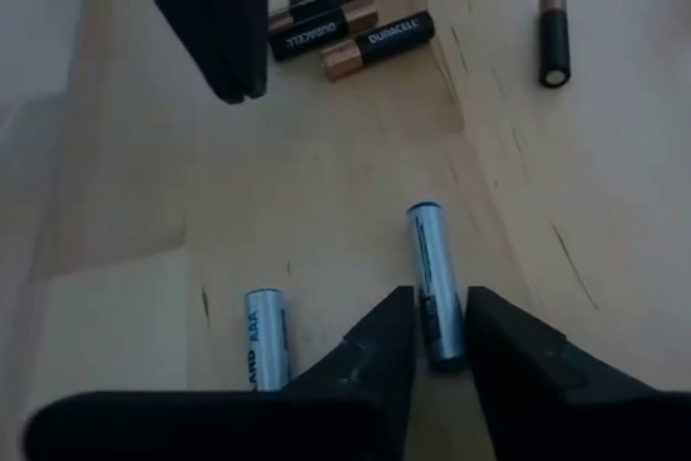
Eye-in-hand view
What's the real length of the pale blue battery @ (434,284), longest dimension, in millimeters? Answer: 42
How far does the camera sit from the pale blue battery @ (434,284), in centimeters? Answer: 9.9
